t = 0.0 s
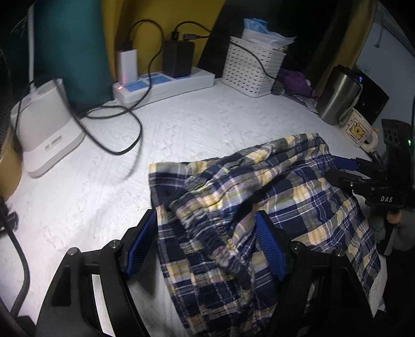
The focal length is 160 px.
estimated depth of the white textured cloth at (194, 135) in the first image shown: 19 centimeters.
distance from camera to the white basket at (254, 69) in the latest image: 25 centimeters.
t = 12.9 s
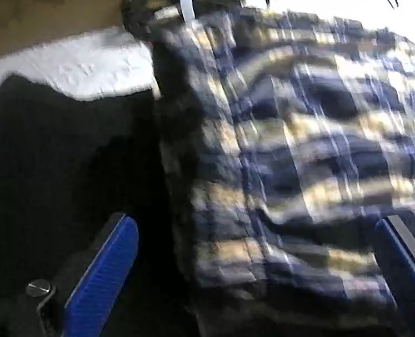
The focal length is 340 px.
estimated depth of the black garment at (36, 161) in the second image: 18 centimeters.
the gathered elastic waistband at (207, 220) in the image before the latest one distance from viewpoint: 9 centimeters.
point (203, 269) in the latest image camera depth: 13 centimeters.
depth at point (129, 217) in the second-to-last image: 12 centimeters.
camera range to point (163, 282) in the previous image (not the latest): 9 centimeters.
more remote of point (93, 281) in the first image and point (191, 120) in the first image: Point (191, 120) in the first image.
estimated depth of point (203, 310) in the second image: 13 centimeters.
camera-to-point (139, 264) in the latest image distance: 16 centimeters.
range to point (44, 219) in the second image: 16 centimeters.
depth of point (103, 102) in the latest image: 22 centimeters.
